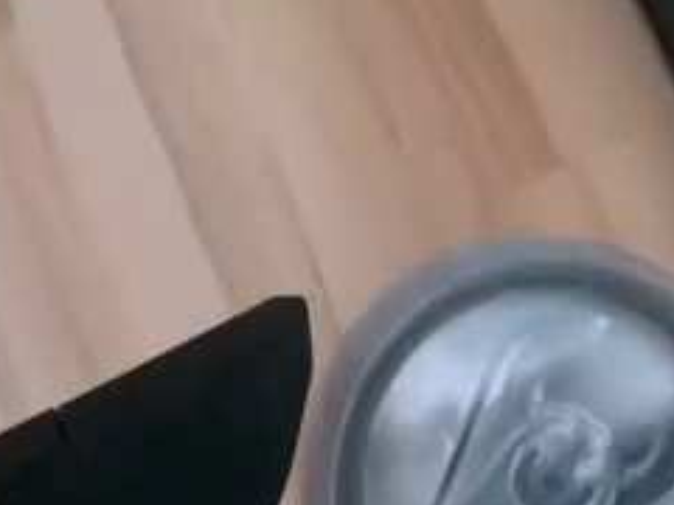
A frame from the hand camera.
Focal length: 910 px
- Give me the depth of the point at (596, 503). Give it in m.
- 0.109 m.
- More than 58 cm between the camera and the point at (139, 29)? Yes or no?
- No.
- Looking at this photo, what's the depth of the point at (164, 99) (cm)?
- 25.3 cm.
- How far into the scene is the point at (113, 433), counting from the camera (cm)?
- 7.7 cm.
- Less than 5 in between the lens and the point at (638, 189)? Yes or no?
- No.
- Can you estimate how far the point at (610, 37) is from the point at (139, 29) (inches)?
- 5.0 in.
